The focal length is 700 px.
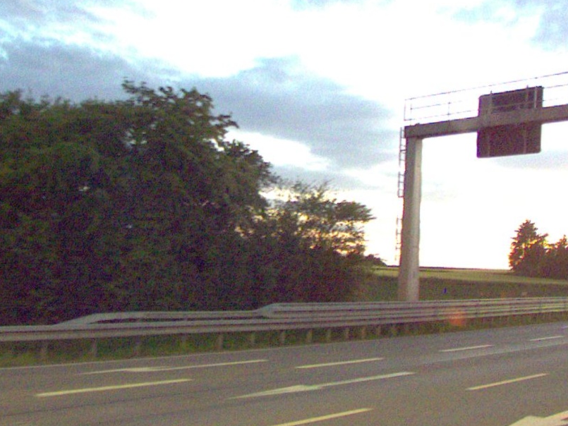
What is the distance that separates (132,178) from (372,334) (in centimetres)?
935

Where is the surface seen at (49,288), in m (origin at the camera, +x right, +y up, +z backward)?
(-6.94, -2.13, -19.97)

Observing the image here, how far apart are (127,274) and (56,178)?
353 centimetres

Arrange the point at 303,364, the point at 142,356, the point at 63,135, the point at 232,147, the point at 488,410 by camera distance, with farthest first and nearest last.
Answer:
the point at 232,147 → the point at 63,135 → the point at 142,356 → the point at 303,364 → the point at 488,410

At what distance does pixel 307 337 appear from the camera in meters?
22.3

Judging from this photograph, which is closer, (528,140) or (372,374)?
(372,374)

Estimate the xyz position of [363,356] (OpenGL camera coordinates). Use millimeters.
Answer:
(1756, -3102, -15996)

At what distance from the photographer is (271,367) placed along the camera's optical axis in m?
13.2

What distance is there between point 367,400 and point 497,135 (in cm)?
1981

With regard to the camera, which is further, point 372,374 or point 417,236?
point 417,236

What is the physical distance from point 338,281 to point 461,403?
61.3ft

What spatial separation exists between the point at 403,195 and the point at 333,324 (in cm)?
793

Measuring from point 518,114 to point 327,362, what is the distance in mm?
14983

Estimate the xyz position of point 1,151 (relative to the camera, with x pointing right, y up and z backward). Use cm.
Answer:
(-856, 186, -2050)

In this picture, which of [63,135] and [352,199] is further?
[352,199]

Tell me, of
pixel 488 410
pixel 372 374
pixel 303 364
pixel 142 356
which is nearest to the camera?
pixel 488 410

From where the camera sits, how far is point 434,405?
362 inches

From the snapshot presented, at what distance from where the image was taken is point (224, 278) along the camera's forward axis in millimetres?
23682

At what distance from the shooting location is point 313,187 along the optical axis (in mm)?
27808

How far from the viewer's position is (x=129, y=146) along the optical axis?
23260 millimetres

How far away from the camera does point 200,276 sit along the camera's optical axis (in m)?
22.7

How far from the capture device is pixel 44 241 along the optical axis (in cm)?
1837

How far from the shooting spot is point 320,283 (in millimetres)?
27746
